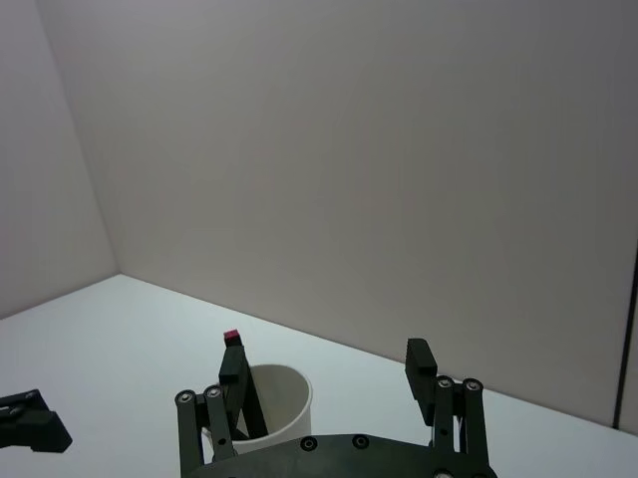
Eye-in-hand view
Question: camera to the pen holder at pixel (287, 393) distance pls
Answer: Approximately 0.346m

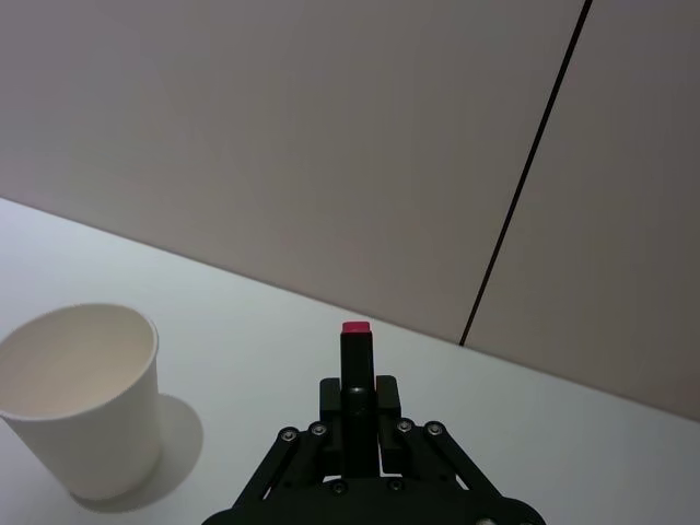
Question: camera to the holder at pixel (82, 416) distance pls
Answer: Approximately 0.227m

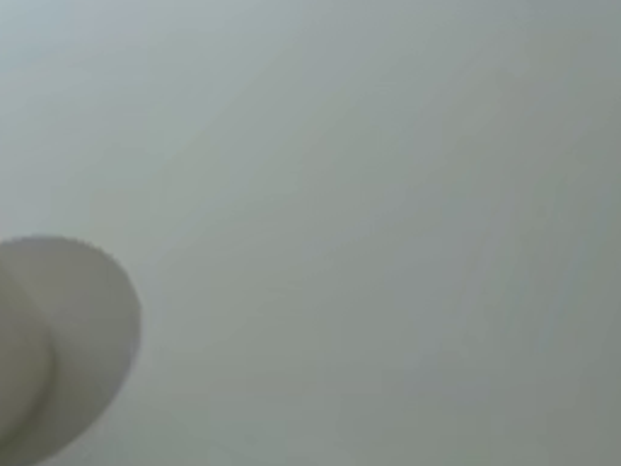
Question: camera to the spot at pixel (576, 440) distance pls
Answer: Approximately 0.277m

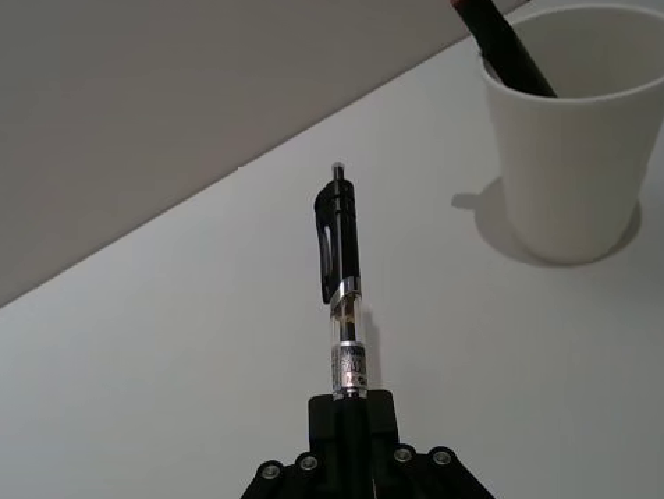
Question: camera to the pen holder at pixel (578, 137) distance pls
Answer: Approximately 0.232m

